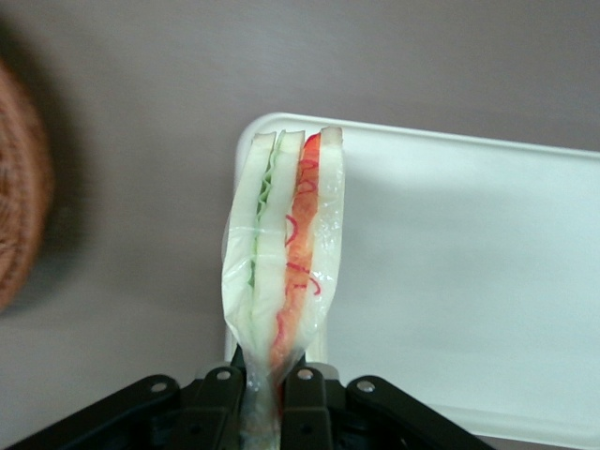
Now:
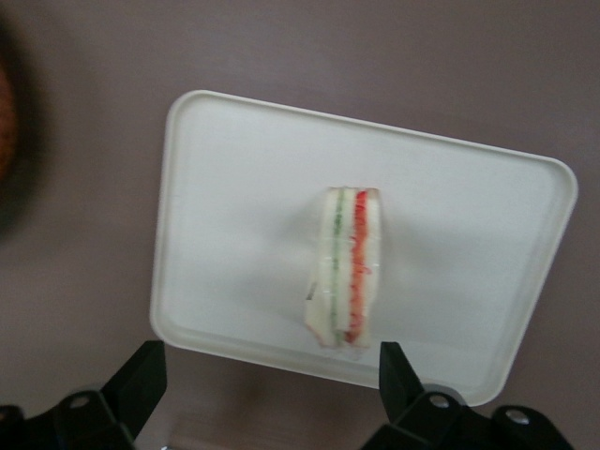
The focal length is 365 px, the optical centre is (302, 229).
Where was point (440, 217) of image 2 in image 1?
[567, 244]
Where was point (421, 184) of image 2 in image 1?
[546, 206]
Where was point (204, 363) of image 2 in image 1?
hidden
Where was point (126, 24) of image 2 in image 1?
[178, 36]
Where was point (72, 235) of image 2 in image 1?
[126, 289]
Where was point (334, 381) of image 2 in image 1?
hidden
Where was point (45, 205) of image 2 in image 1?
[92, 258]
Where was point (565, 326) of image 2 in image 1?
out of view
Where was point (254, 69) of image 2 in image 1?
[341, 82]
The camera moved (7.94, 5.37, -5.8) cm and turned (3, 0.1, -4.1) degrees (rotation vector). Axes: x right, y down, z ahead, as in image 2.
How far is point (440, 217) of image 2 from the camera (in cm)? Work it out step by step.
Same point in image 1: (567, 244)
Lens distortion: small
With the camera's turn undone = (567, 244) rotated by (-3, -0.1, 4.1) degrees = (565, 282)
Disparity in x = 565 − 440 = 125 px
Pixels from centre = 565 − 302 = 263 px
Depth = (focal length × move right − pixels from centre × move ahead) ÷ disparity = (365 × 7.94 − 263 × (-5.8)) ÷ 125 = (2898.1 − (-1525.4)) ÷ 125 = 4423.5 ÷ 125 = 35.4 cm
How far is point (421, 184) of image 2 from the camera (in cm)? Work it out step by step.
Same point in image 1: (546, 206)
Lens distortion: small
With the camera's turn undone = (546, 206) rotated by (-3, -0.1, 4.1) degrees = (545, 243)
Disparity in x = 545 − 421 = 124 px
Pixels from centre = 545 − 302 = 243 px
Depth = (focal length × move right − pixels from centre × move ahead) ÷ disparity = (365 × 7.94 − 243 × (-5.8)) ÷ 124 = (2898.1 − (-1409.4)) ÷ 124 = 4307.5 ÷ 124 = 34.7 cm
